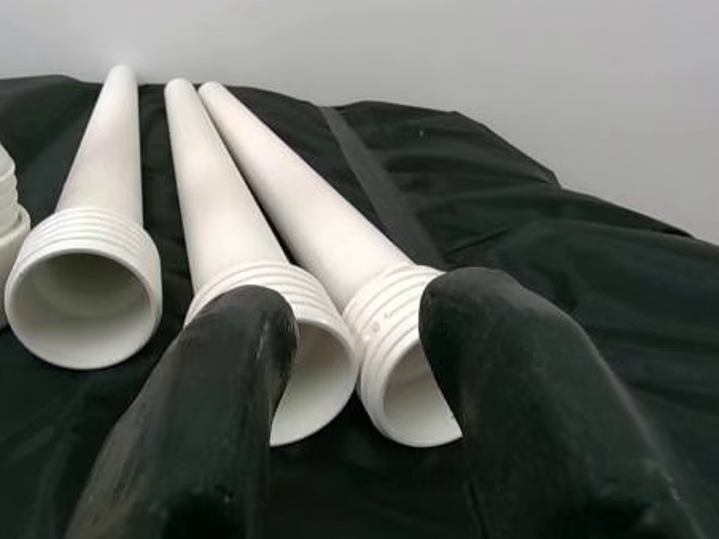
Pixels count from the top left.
Camera-to-black cloth at pixel x=622, y=326 range, in centimeters? A rough figure will do. Just the number.
25

depth from camera for point x=78, y=309
[centimeters] A rough figure will do. Just the number.
22

Which one is less deep in the scene, point x=404, y=479 or point x=455, y=65?
point x=404, y=479

what is distance of point x=339, y=256 to the camera
[centimeters] A rough figure will do. Just the number.
23

Estimate the distance between the camera and point x=681, y=358. [centimeters] A rough figure will do. Just the number.
23

